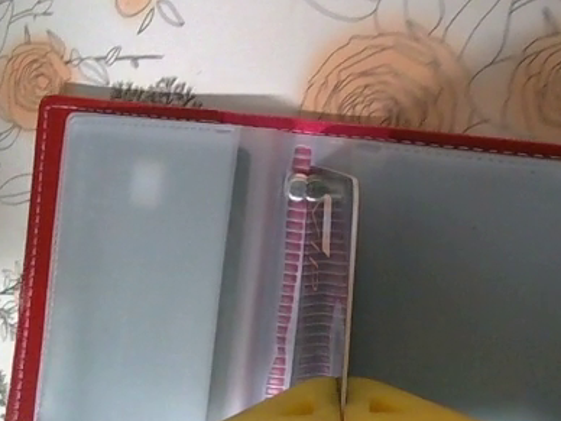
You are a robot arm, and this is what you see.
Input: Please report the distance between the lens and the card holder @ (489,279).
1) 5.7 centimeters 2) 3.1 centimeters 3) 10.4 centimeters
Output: 3
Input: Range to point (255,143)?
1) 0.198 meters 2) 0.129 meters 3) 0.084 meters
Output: 2
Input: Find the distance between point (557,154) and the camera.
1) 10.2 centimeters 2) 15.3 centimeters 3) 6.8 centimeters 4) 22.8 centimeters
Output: 1
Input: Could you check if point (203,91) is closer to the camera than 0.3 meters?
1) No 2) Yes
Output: 2
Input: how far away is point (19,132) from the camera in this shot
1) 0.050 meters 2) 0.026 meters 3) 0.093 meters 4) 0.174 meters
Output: 4
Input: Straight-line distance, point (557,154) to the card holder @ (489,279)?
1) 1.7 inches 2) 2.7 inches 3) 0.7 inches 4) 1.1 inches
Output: 4
